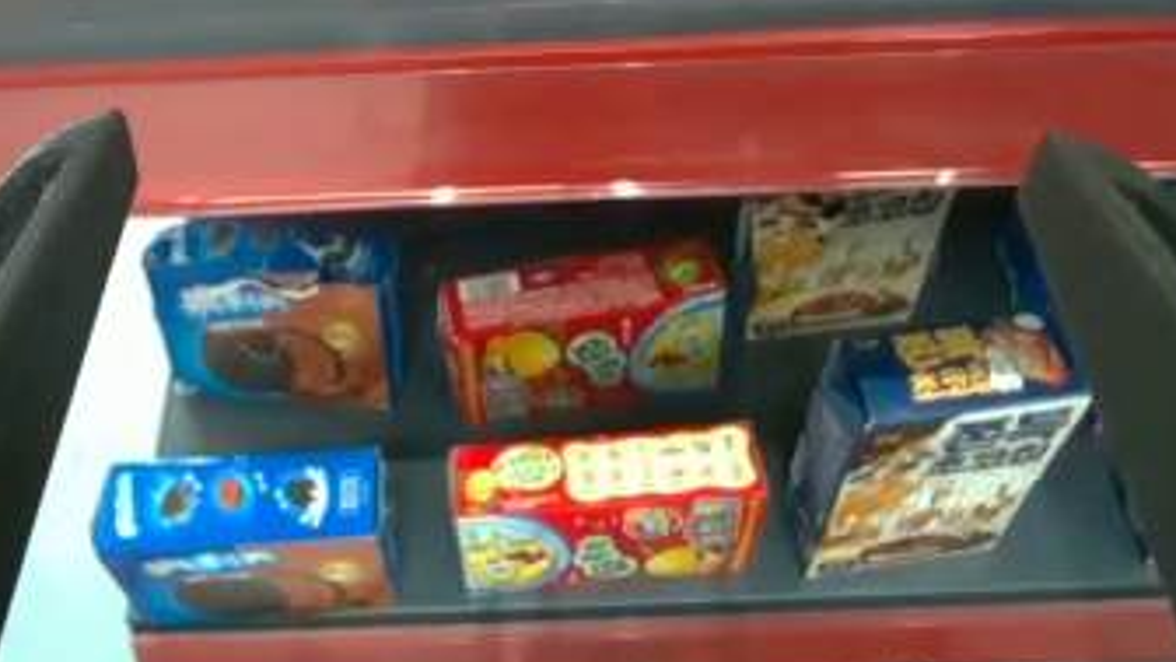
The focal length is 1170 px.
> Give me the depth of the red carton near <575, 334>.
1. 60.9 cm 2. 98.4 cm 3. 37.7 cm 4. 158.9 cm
1
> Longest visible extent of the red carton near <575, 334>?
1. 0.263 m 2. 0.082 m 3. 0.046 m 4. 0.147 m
4
